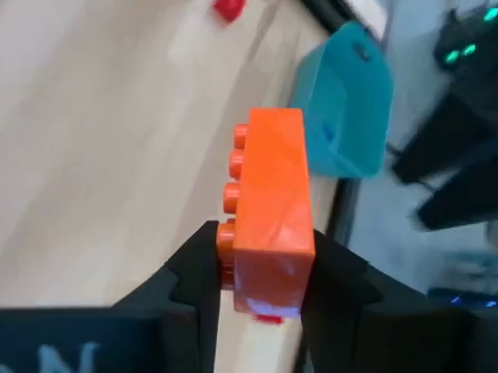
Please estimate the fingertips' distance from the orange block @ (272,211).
Approximately 2.6 cm.
